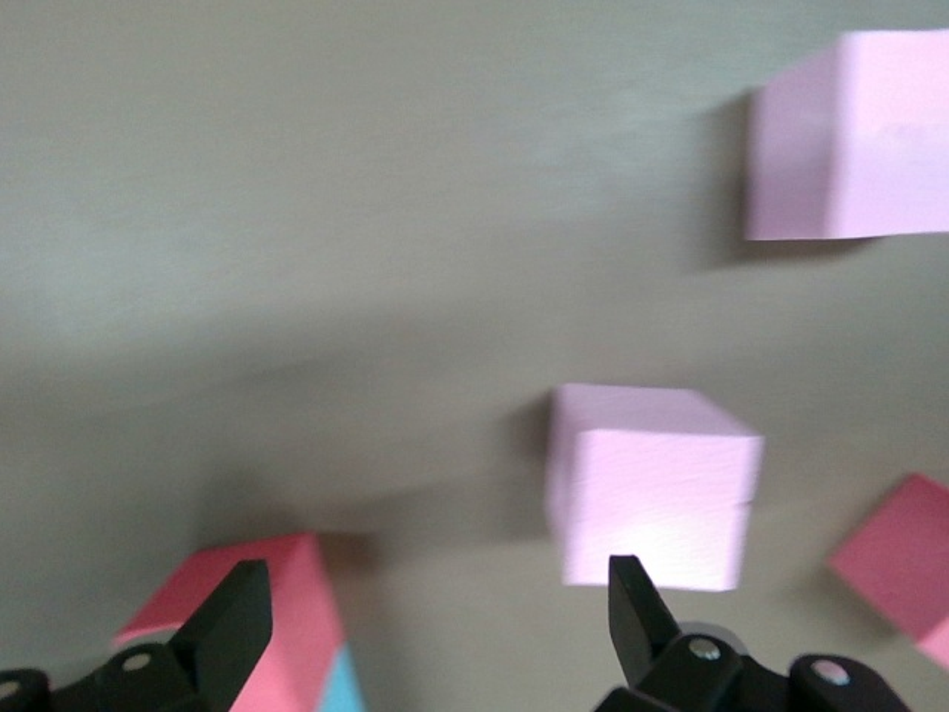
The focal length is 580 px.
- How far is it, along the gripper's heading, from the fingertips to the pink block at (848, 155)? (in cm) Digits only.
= 3.1
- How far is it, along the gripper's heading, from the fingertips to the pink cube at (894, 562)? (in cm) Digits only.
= 7.6
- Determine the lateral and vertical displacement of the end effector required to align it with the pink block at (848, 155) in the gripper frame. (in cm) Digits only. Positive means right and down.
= [+13.0, -12.2]
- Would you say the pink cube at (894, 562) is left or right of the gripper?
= right
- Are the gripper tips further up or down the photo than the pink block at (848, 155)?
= down
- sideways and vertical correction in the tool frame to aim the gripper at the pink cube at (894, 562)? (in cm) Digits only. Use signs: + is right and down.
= [+19.2, +3.8]
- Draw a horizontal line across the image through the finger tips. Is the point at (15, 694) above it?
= no
